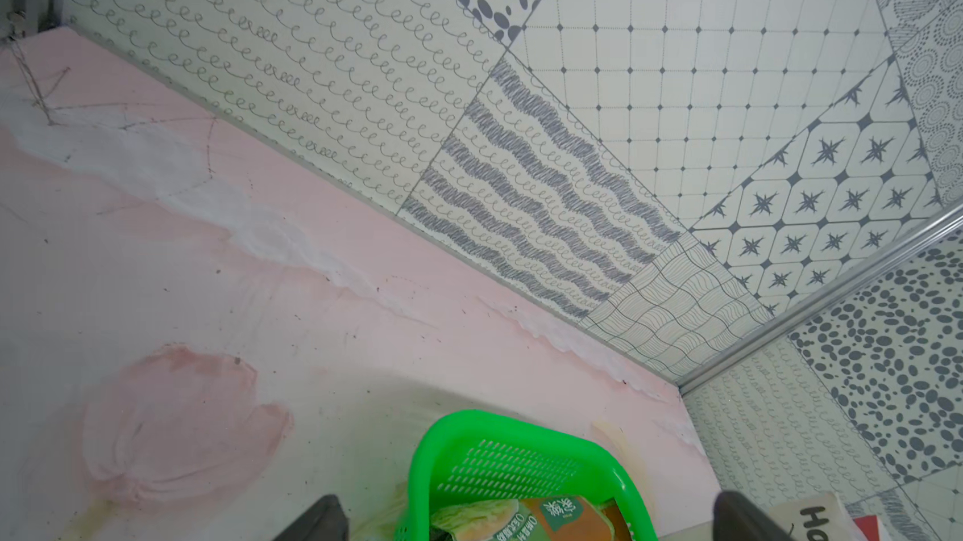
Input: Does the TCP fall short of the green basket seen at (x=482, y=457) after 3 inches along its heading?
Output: yep
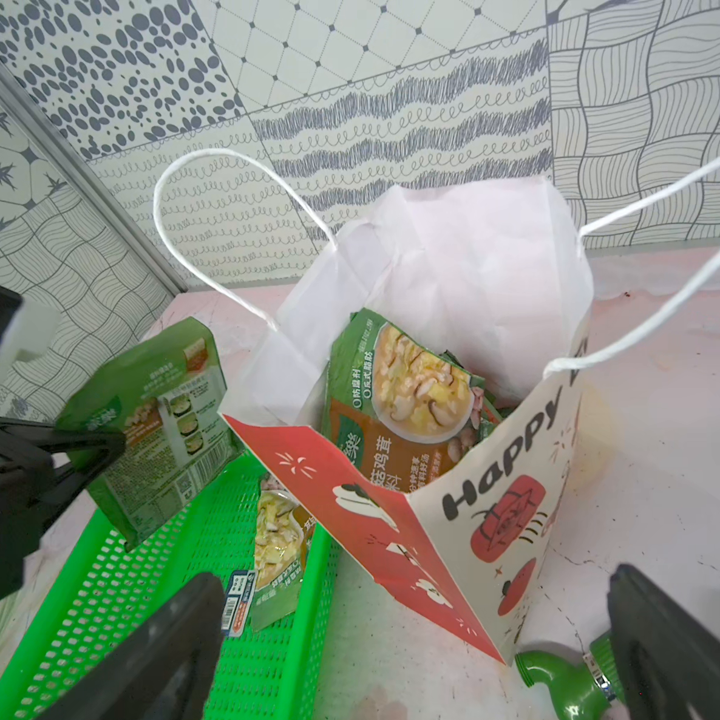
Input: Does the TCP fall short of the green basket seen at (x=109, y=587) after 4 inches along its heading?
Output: yep
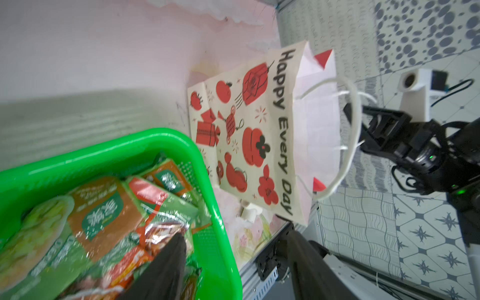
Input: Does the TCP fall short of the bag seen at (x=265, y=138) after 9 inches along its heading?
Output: nope
